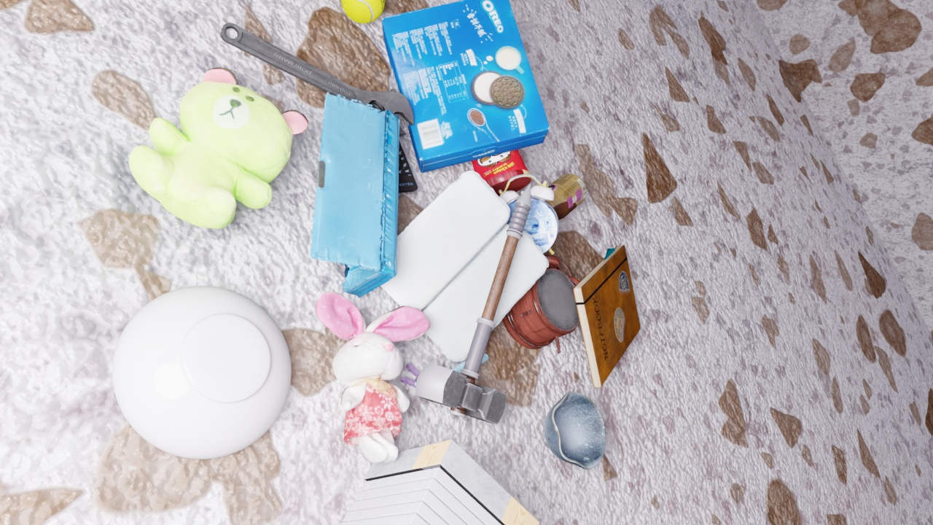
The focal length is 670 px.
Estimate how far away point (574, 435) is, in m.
0.94
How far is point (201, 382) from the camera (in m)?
0.63
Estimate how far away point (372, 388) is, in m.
0.73
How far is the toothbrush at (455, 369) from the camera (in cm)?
88.4
